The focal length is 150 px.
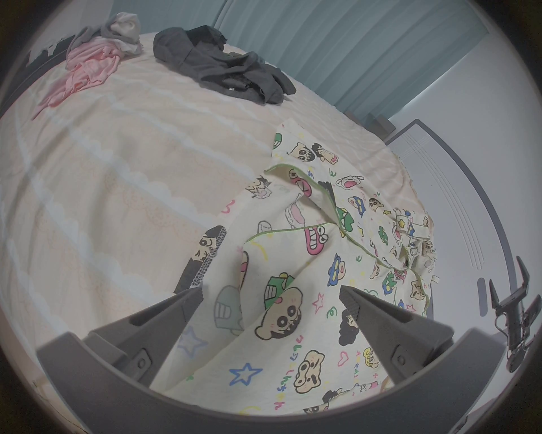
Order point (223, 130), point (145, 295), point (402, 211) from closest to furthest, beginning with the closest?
point (145, 295) < point (223, 130) < point (402, 211)

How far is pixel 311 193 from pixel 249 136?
0.424ft

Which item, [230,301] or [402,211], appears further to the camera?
[402,211]

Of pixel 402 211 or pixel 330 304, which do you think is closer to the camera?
pixel 330 304

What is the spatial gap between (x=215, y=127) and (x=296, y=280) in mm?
222

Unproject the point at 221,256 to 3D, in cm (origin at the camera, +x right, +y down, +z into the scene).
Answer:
(-4.1, 3.4, 11.9)

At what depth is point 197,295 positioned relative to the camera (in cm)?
8.6

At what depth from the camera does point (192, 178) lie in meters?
0.14

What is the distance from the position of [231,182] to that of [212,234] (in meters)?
0.06

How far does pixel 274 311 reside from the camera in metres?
0.12

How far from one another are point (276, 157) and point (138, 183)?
0.559 feet

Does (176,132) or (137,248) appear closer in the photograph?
(137,248)

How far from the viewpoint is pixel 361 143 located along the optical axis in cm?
56.9

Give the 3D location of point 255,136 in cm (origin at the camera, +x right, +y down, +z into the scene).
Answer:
(-2.2, -12.9, 21.5)

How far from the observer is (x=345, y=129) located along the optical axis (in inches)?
22.94

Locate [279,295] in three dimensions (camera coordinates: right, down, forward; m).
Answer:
(0.009, 0.074, 0.127)

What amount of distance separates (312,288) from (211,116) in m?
0.27

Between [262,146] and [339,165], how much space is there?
0.572 feet

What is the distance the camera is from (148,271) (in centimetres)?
8.6

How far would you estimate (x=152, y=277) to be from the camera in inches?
3.36

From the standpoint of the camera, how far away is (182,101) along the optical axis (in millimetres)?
175

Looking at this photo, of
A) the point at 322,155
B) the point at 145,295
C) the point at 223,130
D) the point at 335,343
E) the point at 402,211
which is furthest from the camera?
the point at 402,211

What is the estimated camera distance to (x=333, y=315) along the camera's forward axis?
14.4 cm
